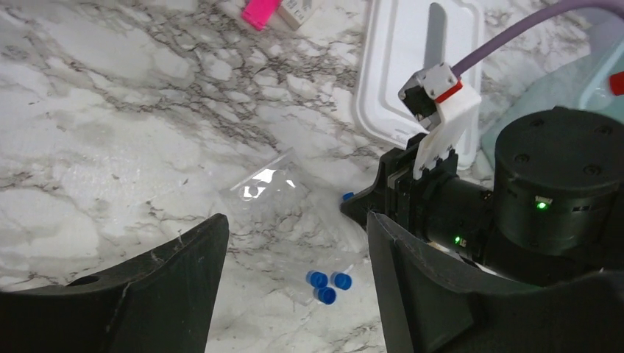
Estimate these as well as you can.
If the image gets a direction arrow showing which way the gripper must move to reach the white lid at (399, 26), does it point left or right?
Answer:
Right
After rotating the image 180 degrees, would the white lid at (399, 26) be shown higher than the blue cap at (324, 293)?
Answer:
No
